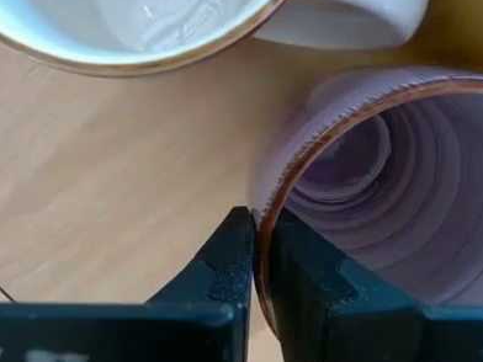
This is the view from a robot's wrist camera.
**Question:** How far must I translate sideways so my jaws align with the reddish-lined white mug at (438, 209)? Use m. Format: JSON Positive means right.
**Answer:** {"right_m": 0.07}

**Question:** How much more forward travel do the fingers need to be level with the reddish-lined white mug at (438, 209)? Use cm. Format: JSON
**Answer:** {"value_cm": 4}

